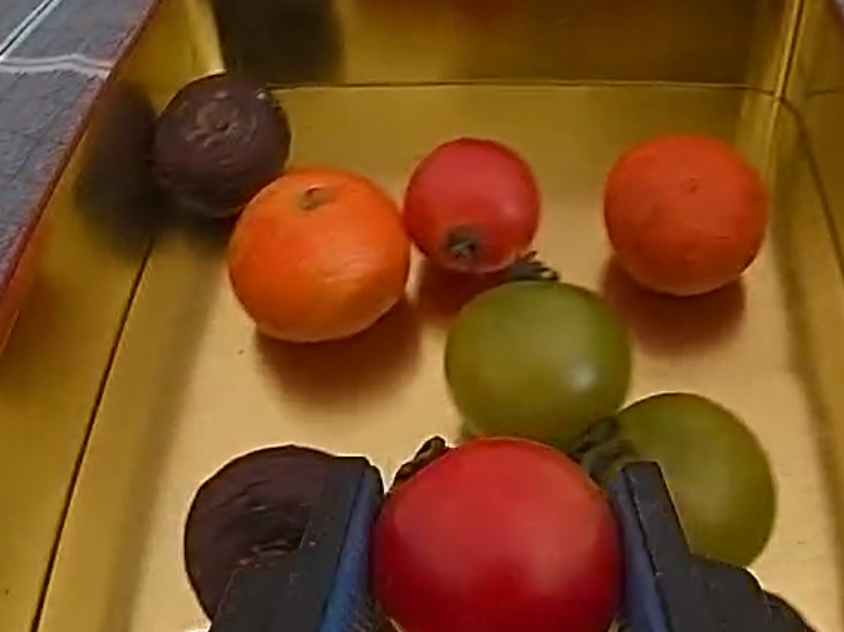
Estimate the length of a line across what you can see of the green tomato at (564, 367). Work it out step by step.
Real span ≈ 3.6 cm
Edges: (444, 345), (630, 379)
Span in the image = sqrt((630 - 444)^2 + (379 - 345)^2) = 189 px
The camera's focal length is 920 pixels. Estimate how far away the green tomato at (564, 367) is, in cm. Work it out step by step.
Depth = focal length * real span / span in the image = 920 * 3.6 / 189 = 17.5 cm
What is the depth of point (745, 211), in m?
0.199
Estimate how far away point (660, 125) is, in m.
0.252
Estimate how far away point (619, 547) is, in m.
0.102
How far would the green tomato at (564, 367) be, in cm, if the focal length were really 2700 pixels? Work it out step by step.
Depth = focal length * real span / span in the image = 2700 * 3.6 / 189 = 51.4 cm
